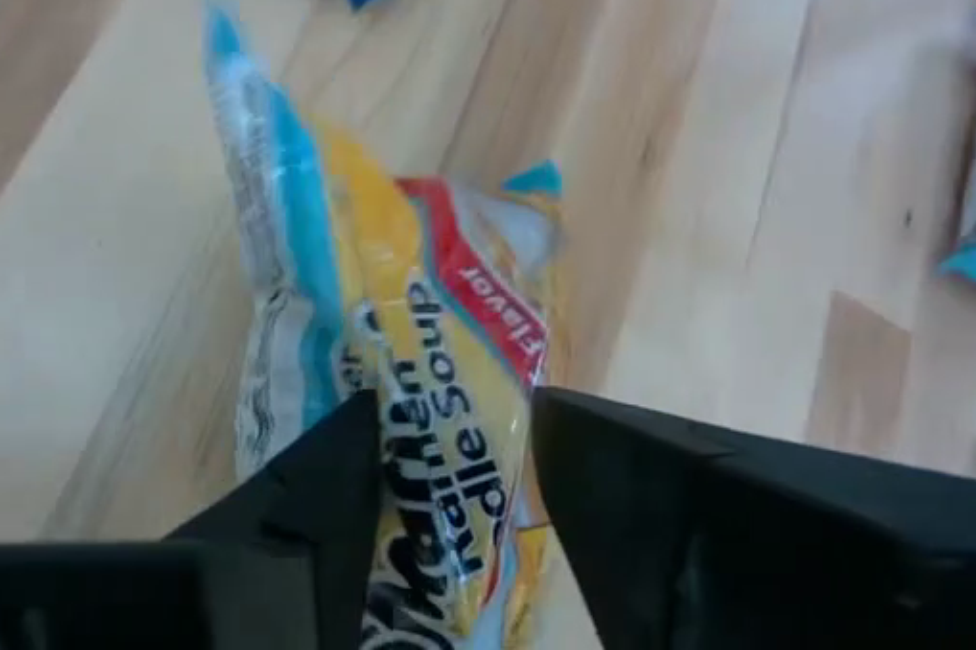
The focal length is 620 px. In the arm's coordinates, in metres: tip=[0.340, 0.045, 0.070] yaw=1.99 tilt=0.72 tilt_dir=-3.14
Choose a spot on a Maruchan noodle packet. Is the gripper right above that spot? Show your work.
Maruchan noodle packet: at (394, 288)
Going straight down, the gripper lands at: (455, 420)
Offset right in the picture ≈ -0.014 m
Offset up in the picture ≈ 0.020 m
Picture right, in the arm's axes = (cos(yaw), sin(yaw)) = (cos(1.99), sin(1.99)) = (-0.407, 0.913)
Picture up, in the arm's axes = (-sin(yaw), cos(yaw)) = (-0.913, -0.407)
Move = offset right × picture right + offset up × picture up = -0.014 × (-0.407, 0.913) + 0.020 × (-0.913, -0.407) = (-0.013, -0.021) m
Target = tip + move = (0.340, 0.045) + (-0.013, -0.021) = (0.327, 0.024) m
Length of the move = √((-0.013)² + (-0.021)²) = 0.025 m
Lined up (within 0.02 m)? 0.025 ≥ 0.02, so no
